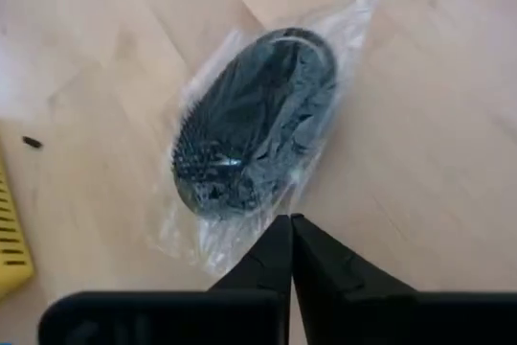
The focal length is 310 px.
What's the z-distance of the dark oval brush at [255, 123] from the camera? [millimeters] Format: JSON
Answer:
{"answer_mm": 138}
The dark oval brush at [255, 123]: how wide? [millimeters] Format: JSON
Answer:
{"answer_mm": 57}
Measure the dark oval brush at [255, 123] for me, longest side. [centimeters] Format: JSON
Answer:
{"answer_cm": 9.7}
